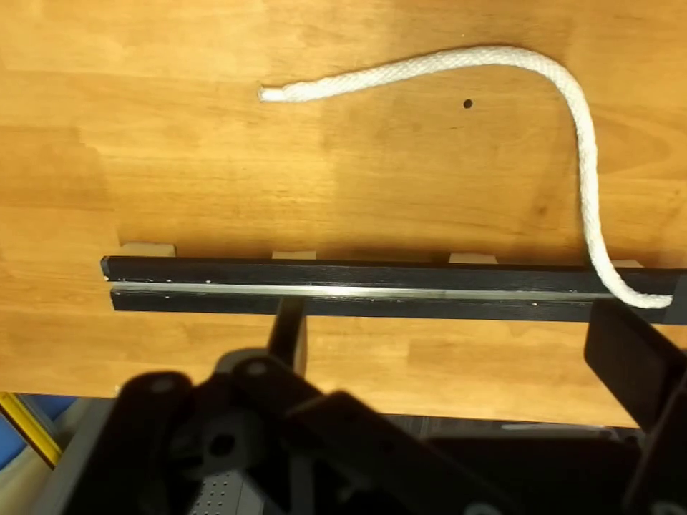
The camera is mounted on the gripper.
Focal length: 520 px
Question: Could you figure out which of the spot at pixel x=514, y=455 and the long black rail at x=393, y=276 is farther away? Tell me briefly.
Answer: The long black rail at x=393, y=276 is further.

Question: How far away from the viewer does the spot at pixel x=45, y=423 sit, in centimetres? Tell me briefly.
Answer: It's roughly 132.8 cm from the lens.

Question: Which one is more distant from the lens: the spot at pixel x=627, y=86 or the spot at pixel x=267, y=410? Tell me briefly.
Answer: The spot at pixel x=627, y=86 is the more distant one.

